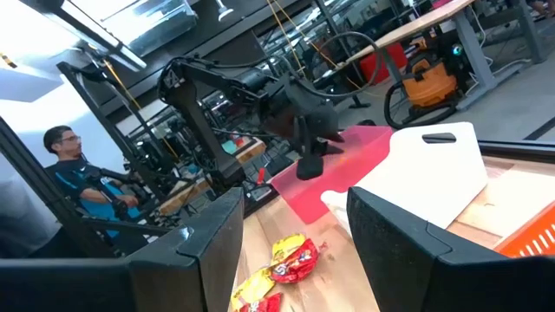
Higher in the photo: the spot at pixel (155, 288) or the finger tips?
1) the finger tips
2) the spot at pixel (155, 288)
1
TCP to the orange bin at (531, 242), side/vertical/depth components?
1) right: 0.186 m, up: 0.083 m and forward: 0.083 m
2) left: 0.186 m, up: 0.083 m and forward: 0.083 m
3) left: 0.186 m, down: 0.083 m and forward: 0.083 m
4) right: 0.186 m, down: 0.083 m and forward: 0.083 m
4
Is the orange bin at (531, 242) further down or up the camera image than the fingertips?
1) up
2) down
2
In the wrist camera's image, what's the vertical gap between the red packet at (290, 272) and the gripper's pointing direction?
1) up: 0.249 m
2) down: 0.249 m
2
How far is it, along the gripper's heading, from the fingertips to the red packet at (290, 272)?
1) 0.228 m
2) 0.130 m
1
